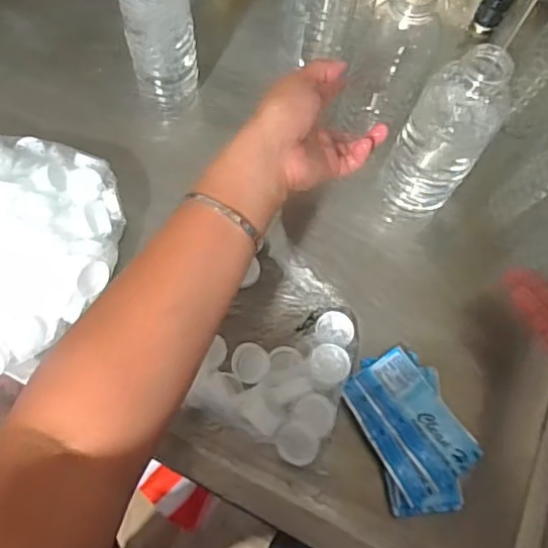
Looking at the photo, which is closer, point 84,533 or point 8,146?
point 84,533

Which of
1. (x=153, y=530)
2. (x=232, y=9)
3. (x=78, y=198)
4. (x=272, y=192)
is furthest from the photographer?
(x=153, y=530)

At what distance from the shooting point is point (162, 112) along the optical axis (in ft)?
1.976

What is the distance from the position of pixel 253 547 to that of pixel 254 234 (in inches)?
42.15

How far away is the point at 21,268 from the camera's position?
47.2 centimetres

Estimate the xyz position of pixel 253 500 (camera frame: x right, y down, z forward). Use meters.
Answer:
(-0.018, 0.172, 0.492)

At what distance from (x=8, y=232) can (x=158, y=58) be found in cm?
20.8

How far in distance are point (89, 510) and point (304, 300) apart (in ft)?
0.910

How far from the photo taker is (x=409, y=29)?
2.219ft

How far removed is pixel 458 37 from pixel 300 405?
44.9cm

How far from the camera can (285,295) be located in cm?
53.7

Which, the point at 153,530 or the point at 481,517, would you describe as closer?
the point at 481,517

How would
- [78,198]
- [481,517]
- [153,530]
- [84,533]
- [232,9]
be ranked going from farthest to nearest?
[153,530] → [232,9] → [481,517] → [78,198] → [84,533]

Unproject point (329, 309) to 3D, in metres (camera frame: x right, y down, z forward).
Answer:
(0.047, 0.028, 0.537)

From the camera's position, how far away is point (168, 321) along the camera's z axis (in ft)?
1.127

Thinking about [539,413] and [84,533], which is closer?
[84,533]

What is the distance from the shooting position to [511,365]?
0.560m

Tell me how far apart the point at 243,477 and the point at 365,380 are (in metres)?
0.124

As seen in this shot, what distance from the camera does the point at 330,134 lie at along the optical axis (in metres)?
0.469

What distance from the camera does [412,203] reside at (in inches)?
21.29

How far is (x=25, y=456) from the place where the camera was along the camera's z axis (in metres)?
0.295

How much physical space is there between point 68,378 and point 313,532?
0.254 metres

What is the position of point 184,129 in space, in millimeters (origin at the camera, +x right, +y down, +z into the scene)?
(-102, -164, 649)
